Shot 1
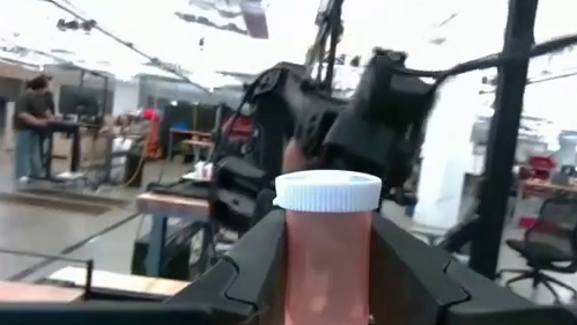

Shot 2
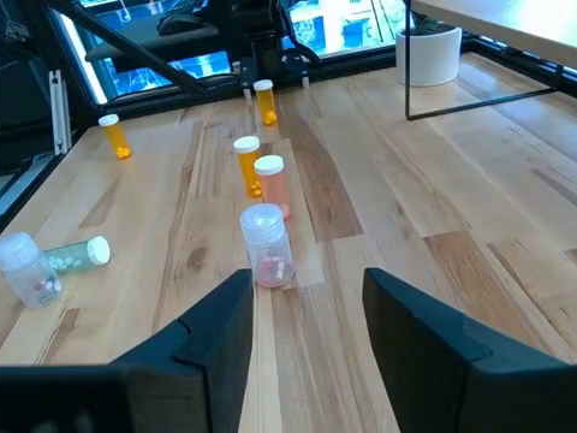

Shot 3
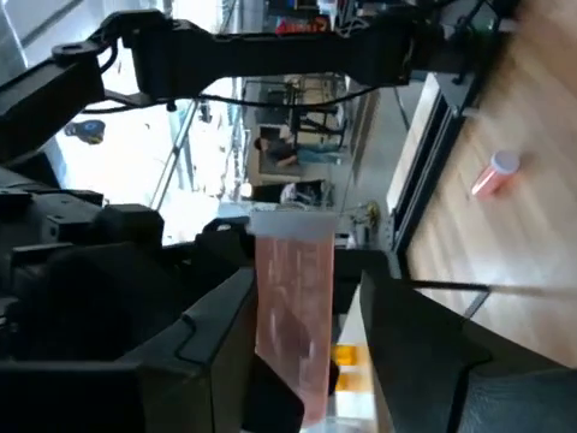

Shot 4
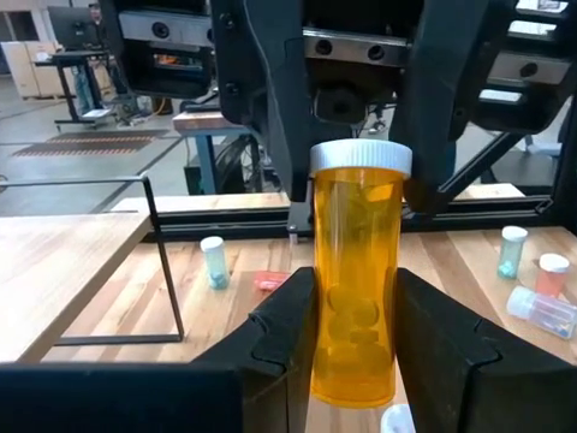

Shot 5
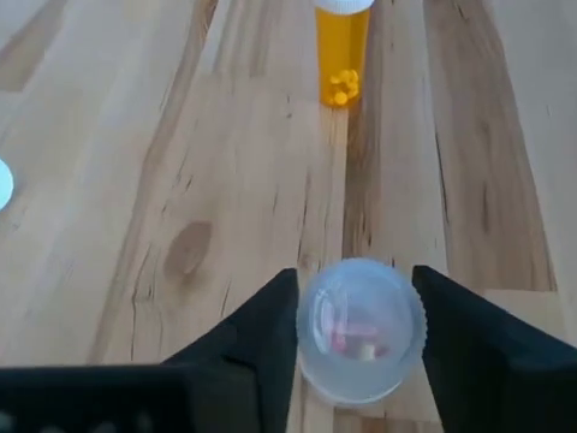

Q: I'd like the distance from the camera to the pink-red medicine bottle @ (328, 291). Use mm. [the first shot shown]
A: Maybe 91 millimeters.
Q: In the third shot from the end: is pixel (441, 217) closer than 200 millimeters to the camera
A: no
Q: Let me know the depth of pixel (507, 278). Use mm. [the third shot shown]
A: It's roughly 402 millimeters from the lens.
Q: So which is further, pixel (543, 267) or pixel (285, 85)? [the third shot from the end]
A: Pixel (285, 85) sits farther back.
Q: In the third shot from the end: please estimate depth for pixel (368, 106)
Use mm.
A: 4474 millimeters or so.
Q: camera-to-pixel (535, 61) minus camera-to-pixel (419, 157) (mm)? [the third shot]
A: Depth difference is -255 millimeters.
